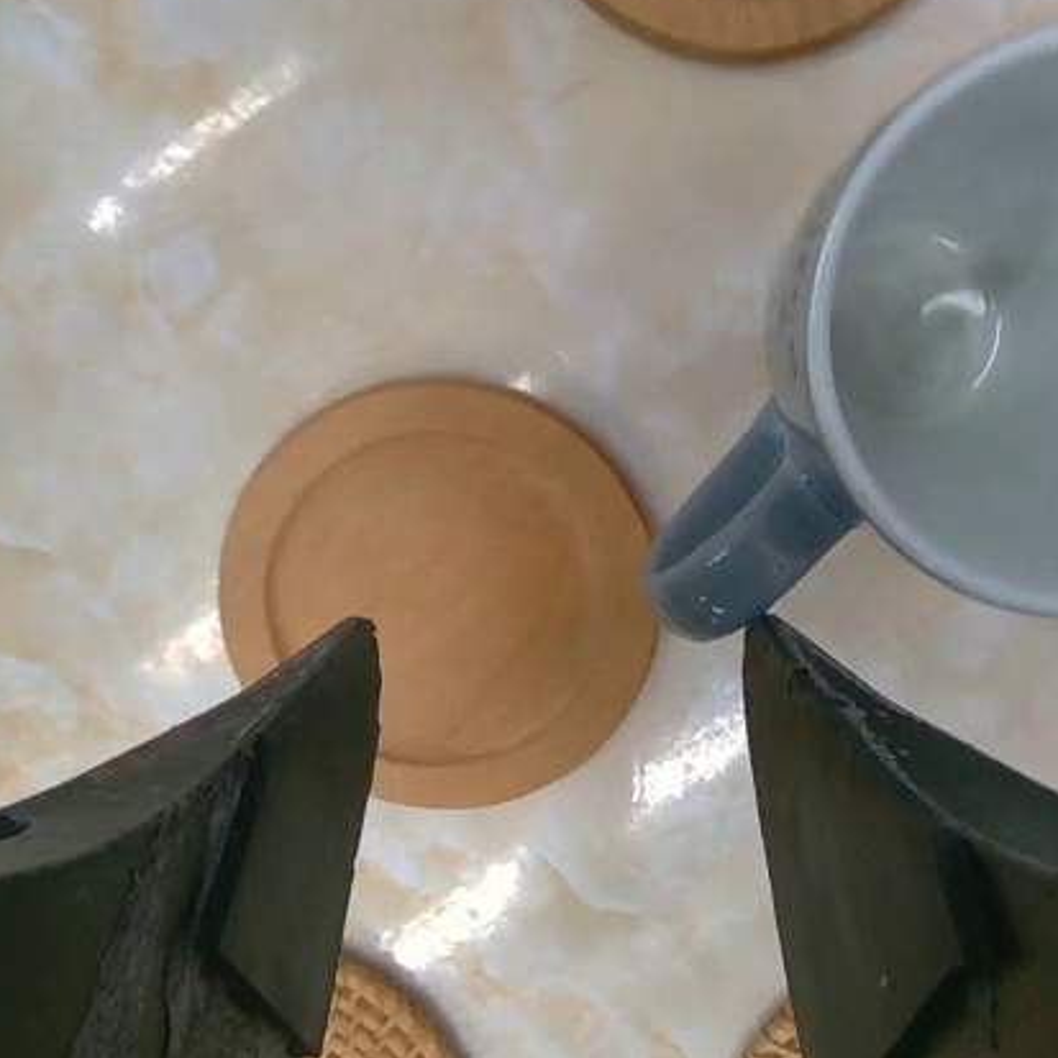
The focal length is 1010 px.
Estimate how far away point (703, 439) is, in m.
0.205
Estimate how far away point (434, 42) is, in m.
0.193
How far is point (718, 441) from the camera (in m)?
0.205
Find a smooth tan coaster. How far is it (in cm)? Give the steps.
Pixel: (439, 508)
Endpoints: (279, 447), (616, 727)
Apparent size = √((616 − 279)² + (727 − 447)²) = 438 px
Real size ≈ 8.9 cm
Distance = focal length × real size ÷ apparent size = 1010 × 8.9 ÷ 438 = 20.5 cm
